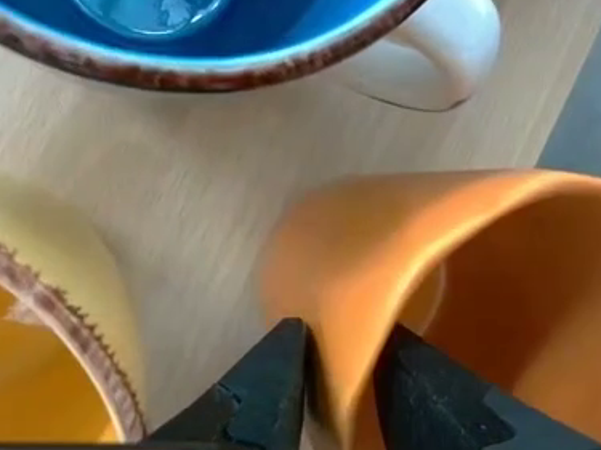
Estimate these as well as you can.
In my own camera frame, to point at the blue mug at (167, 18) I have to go up.
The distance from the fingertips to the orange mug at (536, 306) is two inches.
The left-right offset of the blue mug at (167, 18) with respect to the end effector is two inches to the left.
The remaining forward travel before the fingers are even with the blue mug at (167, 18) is three inches.
